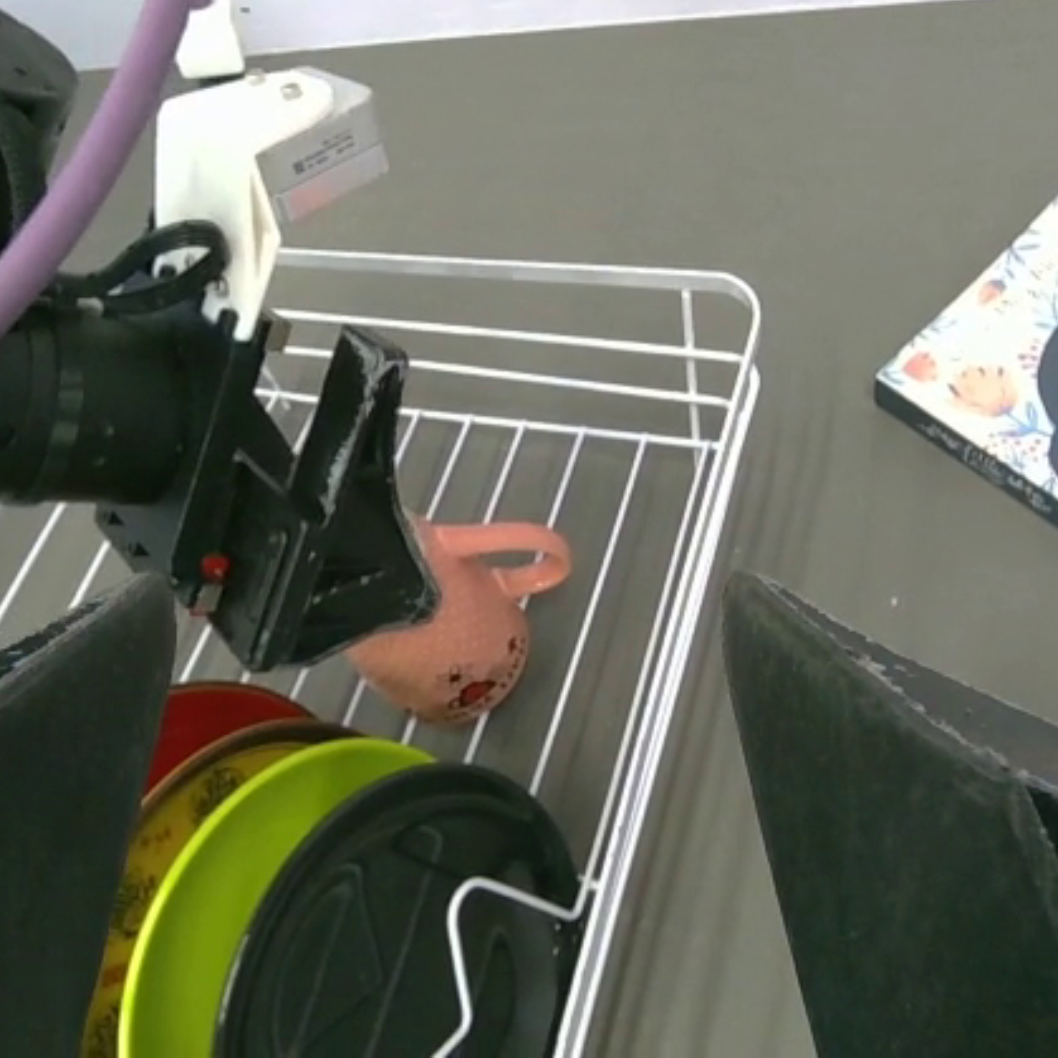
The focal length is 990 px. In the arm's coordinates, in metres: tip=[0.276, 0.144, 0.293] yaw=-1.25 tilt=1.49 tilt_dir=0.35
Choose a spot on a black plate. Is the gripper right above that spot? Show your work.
Black plate: at (339, 970)
Going straight down, the gripper lands at: (683, 924)
Error right in the image ≈ -0.091 m
Error up in the image ≈ -0.026 m
Image right, in the arm's axes = (cos(yaw), sin(yaw)) = (cos(-1.25), sin(-1.25)) = (0.315, -0.949)
Image up, in the arm's axes = (-sin(yaw), cos(yaw)) = (0.949, 0.315)
Move = error right × image right + error up × image up = -0.091 × (0.315, -0.949) + (-0.026) × (0.949, 0.315) = (-0.053, 0.078) m
Goal = tip + move = (0.276, 0.144) + (-0.053, 0.078) = (0.223, 0.222) m
Distance to move = √((-0.053)² + 0.078²) = 0.094 m
Lined up (within 0.02 m)? 0.094 ≥ 0.02, so no
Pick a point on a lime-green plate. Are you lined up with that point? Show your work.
Lime-green plate: at (205, 905)
Going straight down, the gripper lands at: (683, 924)
Error right in the image ≈ -0.127 m
Error up in the image ≈ -0.009 m
Image right, in the arm's axes = (cos(yaw), sin(yaw)) = (cos(-1.25), sin(-1.25)) = (0.315, -0.949)
Image up, in the arm's axes = (-sin(yaw), cos(yaw)) = (0.949, 0.315)
Move = error right × image right + error up × image up = -0.127 × (0.315, -0.949) + (-0.009) × (0.949, 0.315) = (-0.049, 0.118) m
Goal = tip + move = (0.276, 0.144) + (-0.049, 0.118) = (0.227, 0.262) m
Distance to move = √((-0.049)² + 0.118²) = 0.128 m
Lined up (within 0.02 m)? 0.128 ≥ 0.02, so no
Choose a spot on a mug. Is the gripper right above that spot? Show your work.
Mug: at (448, 667)
Going straight down, the gripper lands at: (683, 924)
Error right in the image ≈ -0.071 m
Error up in the image ≈ 0.082 m
Image right, in the arm's axes = (cos(yaw), sin(yaw)) = (cos(-1.25), sin(-1.25)) = (0.315, -0.949)
Image up, in the arm's axes = (-sin(yaw), cos(yaw)) = (0.949, 0.315)
Move = error right × image right + error up × image up = -0.071 × (0.315, -0.949) + 0.082 × (0.949, 0.315) = (0.055, 0.093) m
Goal = tip + move = (0.276, 0.144) + (0.055, 0.093) = (0.331, 0.237) m
Distance to move = √(0.055² + 0.093²) = 0.108 m
Lined up (within 0.02 m)? 0.108 ≥ 0.02, so no
